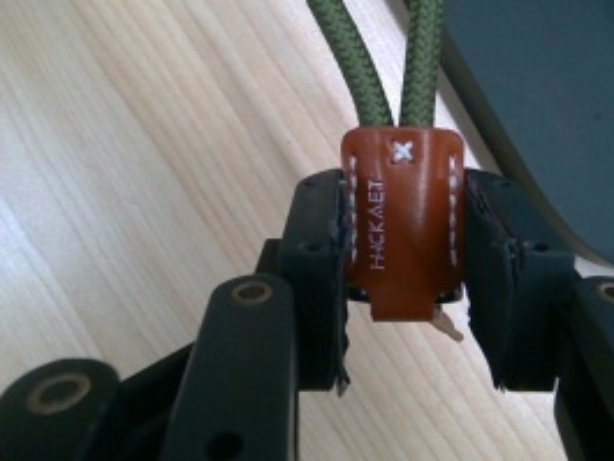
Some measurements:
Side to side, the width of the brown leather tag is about 0.7 inches.
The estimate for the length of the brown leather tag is 1.3 inches.
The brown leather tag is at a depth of 3.2 inches.
